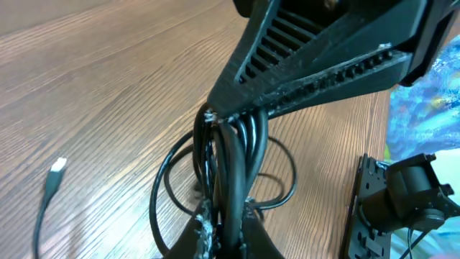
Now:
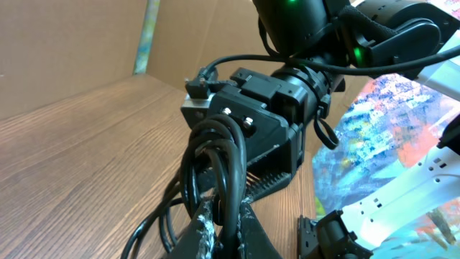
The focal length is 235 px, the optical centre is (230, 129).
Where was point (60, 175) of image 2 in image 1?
[108, 78]
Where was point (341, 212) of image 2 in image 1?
[431, 157]
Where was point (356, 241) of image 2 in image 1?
[450, 197]
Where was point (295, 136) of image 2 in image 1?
moved
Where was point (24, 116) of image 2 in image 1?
[76, 16]
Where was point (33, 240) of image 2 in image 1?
[84, 135]
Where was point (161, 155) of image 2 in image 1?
[211, 68]
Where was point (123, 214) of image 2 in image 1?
[167, 123]
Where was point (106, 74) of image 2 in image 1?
out of view
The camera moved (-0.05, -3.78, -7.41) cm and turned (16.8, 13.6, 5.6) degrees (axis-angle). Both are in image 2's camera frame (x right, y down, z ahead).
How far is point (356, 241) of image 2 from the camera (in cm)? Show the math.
In image 1: (450, 197)
Lens distortion: small
Without the rotation = (450, 197) rotated by (-16.8, -13.6, -5.6) degrees = (388, 241)
Disparity in x = 388 - 356 = 32 px
Pixels from centre = 388 - 230 = 158 px
Depth = (focal length * move right - pixels from centre * move ahead) / disparity = (235 * (-0.05) - 158 * (-7.41)) / 32 = (-11.75 - (-1170.78)) / 32 = 1159.03 / 32 = 36.2 cm
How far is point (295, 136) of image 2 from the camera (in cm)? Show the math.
In image 1: it moved, so can't triangulate
Depth by eye: about 17.6 cm
